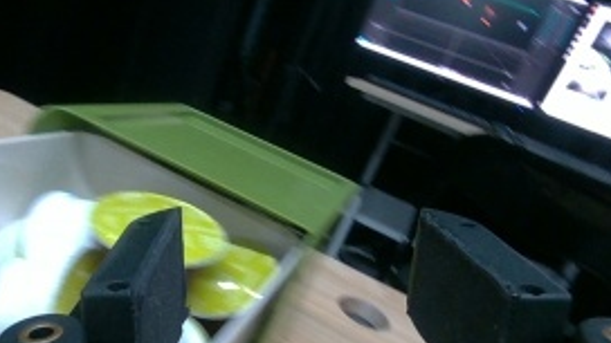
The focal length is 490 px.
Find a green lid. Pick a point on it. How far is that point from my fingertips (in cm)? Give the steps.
Where the fingertips would meet: pixel (289, 254), depth ≈ 11.2 cm
Green lid: pixel (272, 180), depth ≈ 26.1 cm
Ahead = object depth − fingertip depth = 26.1 − 11.2 = 14.9 cm
Right of the fingertips ≈ 0.3 cm
Down from the fingertips ≈ -3.1 cm
Distance = √(ahead² + right² + down²) = √(14.9² + 0.3² + (-3.1)²) = 15.2 cm
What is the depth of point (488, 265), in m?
0.077
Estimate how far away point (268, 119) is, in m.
1.977
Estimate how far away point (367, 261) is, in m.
2.124
